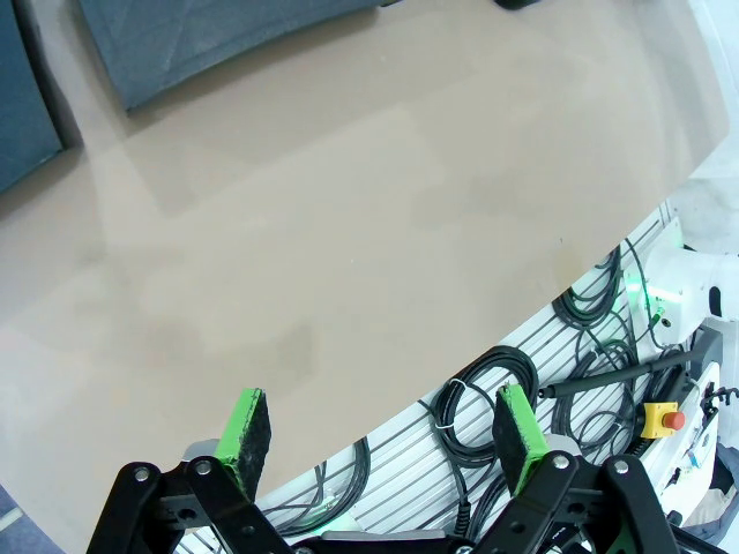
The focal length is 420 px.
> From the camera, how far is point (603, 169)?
approximately 41.4 cm
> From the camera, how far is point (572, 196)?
approximately 40.0 cm
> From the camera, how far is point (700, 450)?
approximately 74.3 cm
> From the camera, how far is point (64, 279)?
approximately 25.0 cm
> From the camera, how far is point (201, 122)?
approximately 27.2 cm
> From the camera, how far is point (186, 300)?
approximately 28.6 cm
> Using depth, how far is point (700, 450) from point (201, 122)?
approximately 119.2 cm
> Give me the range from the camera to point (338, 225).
approximately 31.9 cm
